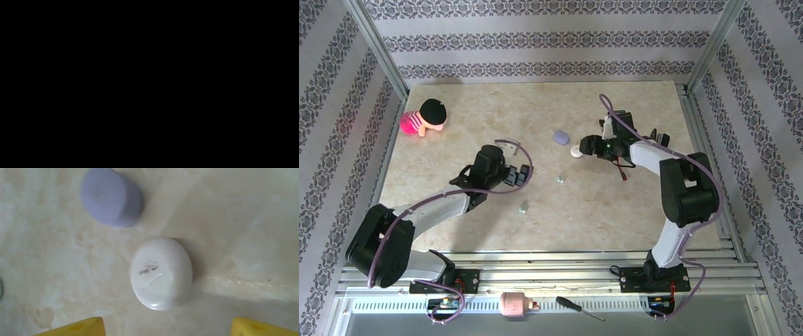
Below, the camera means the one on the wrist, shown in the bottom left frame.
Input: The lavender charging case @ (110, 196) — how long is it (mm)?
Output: 58 millimeters end to end.
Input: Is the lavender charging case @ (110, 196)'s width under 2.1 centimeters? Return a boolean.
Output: false
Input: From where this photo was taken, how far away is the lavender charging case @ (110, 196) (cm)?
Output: 15.4 centimeters or so.
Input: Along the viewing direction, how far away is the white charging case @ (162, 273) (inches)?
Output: That's 5.2 inches.
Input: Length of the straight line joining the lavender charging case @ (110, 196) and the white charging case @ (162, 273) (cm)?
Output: Straight line: 7.2 centimeters.
